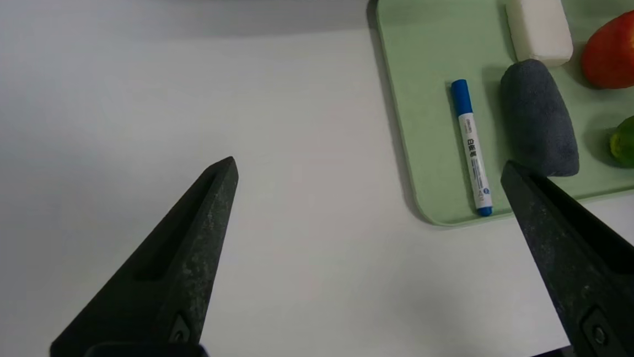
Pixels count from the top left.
Prompt: Give an estimate of the distance between the blue cap seen at (460, 89) and the dark grey towel seen at (536, 115). In centimetres, please. Roughly is fine.
Response: 8

Prompt: What's the overall length of the dark grey towel seen at (536, 115) in centimetres? Roughly is fine.
Response: 12

Prompt: How far off is the blue cap seen at (460, 89) from whoever took this picture in centimetres? Roughly is fine.
Response: 38

Prompt: Checking: how far is the dark grey towel seen at (536, 115) from my camera right now in centimetres? Roughly is fine.
Response: 35

